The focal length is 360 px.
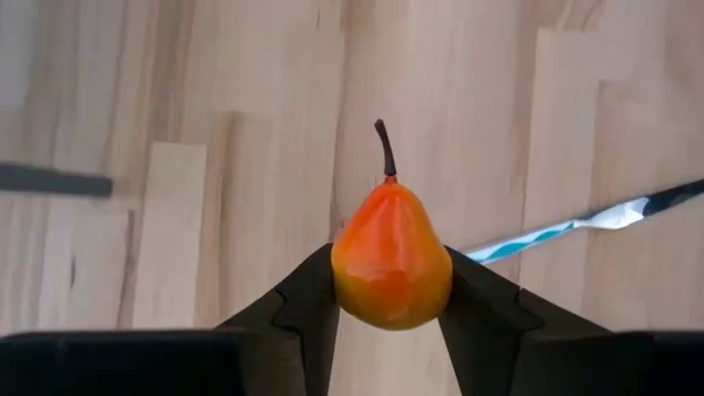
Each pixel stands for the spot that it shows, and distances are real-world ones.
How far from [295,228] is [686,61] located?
306mm

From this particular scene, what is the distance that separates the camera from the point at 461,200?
25.3 cm

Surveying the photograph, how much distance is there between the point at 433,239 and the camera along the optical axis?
0.268ft

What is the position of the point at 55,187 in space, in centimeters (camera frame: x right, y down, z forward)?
(-21.0, -1.0, 24.7)

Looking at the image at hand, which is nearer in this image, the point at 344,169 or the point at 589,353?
the point at 589,353

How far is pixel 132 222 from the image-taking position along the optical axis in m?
0.252

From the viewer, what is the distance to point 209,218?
0.253 metres

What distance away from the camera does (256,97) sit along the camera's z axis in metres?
0.254

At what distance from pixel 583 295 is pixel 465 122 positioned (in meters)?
0.149

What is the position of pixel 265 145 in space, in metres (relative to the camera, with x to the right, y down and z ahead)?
(-0.064, -0.040, 0.254)

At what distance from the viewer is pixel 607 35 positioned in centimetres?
25.5

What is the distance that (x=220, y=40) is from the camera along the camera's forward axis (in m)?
0.255

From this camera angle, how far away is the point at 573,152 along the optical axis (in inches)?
9.98

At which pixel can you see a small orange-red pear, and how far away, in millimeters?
[392,259], 76 millimeters

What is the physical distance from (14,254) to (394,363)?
0.280 meters

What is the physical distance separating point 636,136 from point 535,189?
0.083m

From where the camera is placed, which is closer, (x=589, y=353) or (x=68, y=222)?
(x=589, y=353)
